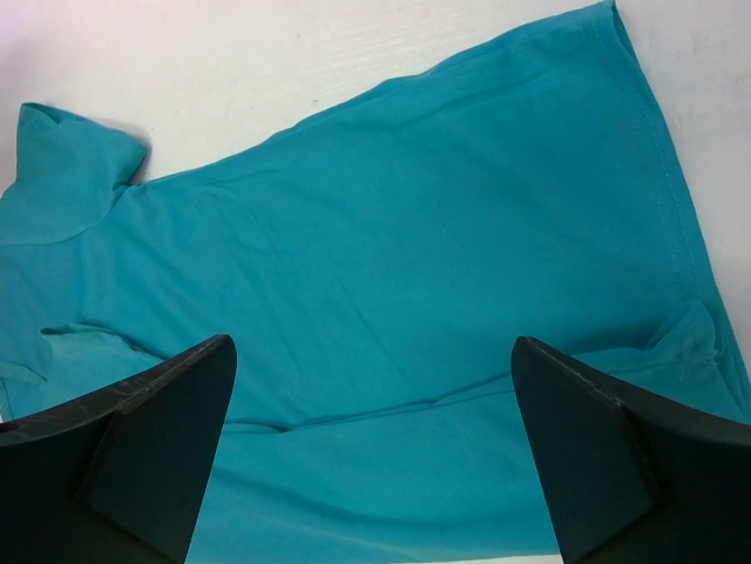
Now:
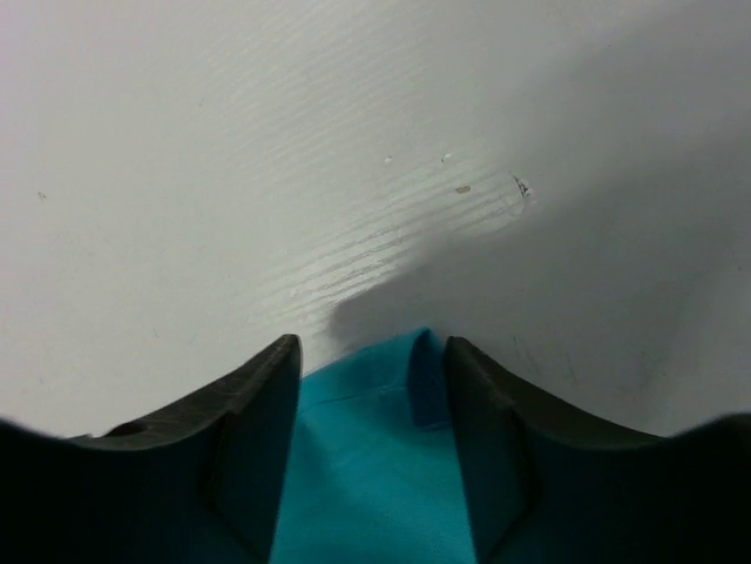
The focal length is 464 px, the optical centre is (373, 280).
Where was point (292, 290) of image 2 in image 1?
out of view
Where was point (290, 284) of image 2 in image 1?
out of view
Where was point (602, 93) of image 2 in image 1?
out of view
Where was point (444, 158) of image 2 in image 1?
out of view
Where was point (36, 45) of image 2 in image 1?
out of view
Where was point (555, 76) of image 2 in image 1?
out of view
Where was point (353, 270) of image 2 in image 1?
out of view
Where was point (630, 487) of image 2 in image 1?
on the gripper
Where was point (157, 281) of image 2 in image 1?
out of view
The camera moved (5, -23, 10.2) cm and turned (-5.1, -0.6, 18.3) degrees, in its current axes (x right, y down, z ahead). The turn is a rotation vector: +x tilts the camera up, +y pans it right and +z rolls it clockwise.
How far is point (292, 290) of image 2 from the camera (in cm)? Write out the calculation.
Match in image 1: out of view, so can't triangulate
Estimated depth ≈ 16.6 cm
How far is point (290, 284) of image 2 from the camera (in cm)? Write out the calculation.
Match in image 1: out of view, so can't triangulate
Estimated depth ≈ 16.6 cm
